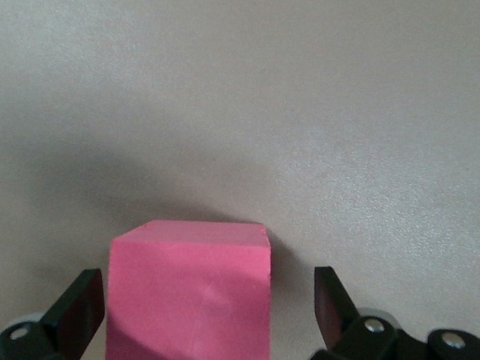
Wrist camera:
(1) Do you know how far the fingertips are from the pink block in inches?
Solution: roughly 1.5 inches
